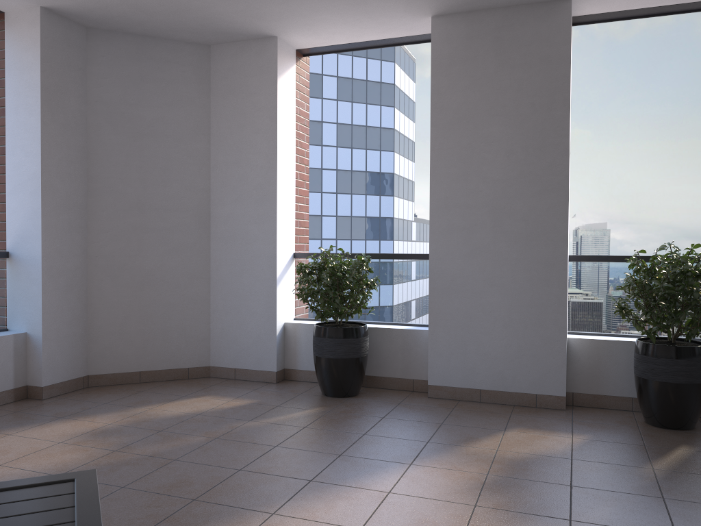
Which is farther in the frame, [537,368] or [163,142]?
[163,142]

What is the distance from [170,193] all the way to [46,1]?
1654 mm

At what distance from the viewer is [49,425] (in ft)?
12.7

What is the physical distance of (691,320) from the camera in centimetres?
394

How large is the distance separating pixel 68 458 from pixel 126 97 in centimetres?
299

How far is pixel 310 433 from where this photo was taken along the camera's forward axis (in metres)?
3.75

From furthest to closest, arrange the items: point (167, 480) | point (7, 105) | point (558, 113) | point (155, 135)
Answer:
point (155, 135) → point (7, 105) → point (558, 113) → point (167, 480)

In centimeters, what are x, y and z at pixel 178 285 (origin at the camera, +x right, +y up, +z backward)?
(-148, -20, -521)

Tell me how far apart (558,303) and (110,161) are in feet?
12.1

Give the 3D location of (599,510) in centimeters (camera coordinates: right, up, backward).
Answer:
(109, -109, -267)

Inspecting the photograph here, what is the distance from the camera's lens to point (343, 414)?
419 centimetres

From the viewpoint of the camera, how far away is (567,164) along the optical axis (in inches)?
169

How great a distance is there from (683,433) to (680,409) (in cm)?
15

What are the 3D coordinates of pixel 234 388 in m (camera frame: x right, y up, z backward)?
(-0.94, -1.02, -4.93)

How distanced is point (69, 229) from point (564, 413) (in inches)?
155

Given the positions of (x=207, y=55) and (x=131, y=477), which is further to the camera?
(x=207, y=55)

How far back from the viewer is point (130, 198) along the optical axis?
16.5 ft

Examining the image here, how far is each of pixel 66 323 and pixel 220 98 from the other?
224 cm

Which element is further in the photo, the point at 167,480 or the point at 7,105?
the point at 7,105

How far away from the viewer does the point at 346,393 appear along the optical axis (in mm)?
4636

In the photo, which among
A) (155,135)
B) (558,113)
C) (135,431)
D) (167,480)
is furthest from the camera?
(155,135)

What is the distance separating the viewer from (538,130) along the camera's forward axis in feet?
14.3

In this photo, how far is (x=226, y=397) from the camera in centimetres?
463
